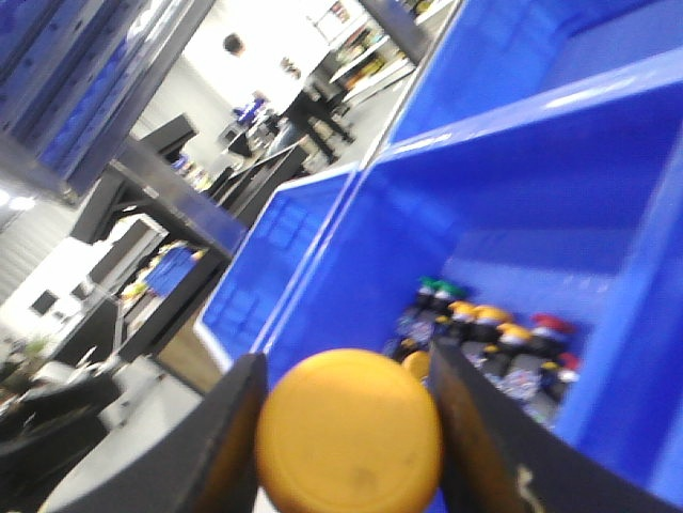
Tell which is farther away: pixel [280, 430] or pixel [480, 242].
pixel [480, 242]

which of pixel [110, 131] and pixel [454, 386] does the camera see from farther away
pixel [110, 131]

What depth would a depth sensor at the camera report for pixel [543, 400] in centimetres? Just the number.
42.3

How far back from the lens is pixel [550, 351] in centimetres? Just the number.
45.4

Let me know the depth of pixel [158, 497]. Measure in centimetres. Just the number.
6.5

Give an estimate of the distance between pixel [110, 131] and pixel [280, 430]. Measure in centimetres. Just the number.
96.9

